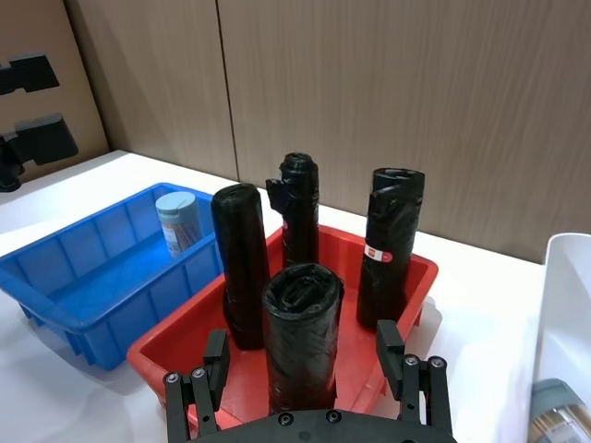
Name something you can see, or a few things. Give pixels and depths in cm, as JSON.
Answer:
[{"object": "blue box", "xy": [89, 281], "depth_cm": 45.6}, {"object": "white box", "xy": [565, 313], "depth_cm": 35.0}]

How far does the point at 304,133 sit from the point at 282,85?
0.080 m

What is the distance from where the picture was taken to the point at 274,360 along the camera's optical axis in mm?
206

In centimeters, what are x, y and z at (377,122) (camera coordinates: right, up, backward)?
(11.5, 13.8, -50.1)

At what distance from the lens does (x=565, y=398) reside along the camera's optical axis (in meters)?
0.260

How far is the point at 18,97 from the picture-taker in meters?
0.689

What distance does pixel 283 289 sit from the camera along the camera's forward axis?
0.668ft

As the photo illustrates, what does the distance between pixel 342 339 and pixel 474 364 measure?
12.7 cm

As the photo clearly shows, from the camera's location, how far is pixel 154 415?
12.18 inches

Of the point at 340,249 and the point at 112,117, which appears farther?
the point at 112,117

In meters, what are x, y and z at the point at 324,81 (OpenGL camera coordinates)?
(0.044, 0.200, -0.516)

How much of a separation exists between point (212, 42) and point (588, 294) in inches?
23.45

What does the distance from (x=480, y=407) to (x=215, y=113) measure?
1.907 feet

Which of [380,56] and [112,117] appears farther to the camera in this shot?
[112,117]

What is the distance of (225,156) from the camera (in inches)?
27.32

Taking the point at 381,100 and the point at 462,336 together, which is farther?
the point at 381,100

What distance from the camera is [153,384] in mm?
257

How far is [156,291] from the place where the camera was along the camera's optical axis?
1.190 ft
